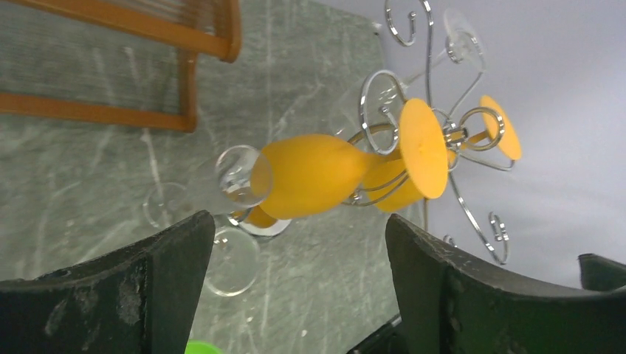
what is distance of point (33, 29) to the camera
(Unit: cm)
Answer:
36.3cm.
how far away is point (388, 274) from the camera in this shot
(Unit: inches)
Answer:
27.0in, roughly.
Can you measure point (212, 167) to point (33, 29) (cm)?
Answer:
I'd say 30.5cm.
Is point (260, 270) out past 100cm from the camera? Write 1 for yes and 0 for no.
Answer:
0
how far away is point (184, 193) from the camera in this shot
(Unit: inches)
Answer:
Depth: 17.3in.
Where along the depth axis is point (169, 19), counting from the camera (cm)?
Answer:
The camera is 30.5cm from point (169, 19).
